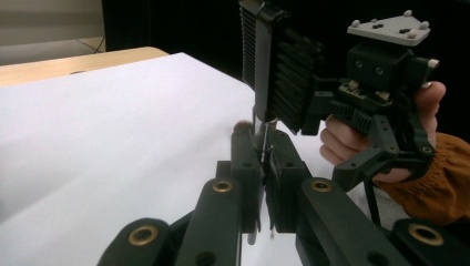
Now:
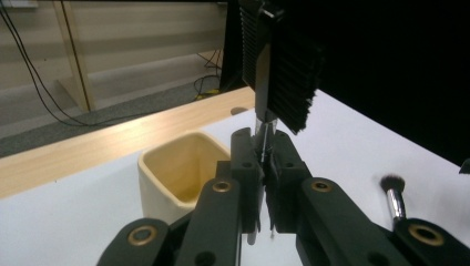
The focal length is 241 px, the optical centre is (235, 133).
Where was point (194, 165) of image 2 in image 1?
out of view
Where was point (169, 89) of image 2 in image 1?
hidden
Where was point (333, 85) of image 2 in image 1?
[223, 65]
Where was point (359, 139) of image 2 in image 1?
[221, 96]
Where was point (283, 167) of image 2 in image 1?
on the gripper
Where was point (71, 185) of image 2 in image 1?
out of view
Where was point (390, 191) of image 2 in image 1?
hidden
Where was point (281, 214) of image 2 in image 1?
on the gripper
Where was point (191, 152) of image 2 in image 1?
out of view
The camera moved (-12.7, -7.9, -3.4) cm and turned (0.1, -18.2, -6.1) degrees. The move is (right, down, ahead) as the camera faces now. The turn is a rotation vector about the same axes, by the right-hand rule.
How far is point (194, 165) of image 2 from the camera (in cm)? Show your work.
Match in image 1: out of view, so can't triangulate
Depth: about 28.8 cm
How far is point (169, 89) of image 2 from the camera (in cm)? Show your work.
Match in image 1: hidden, so can't triangulate
Depth: about 179.2 cm
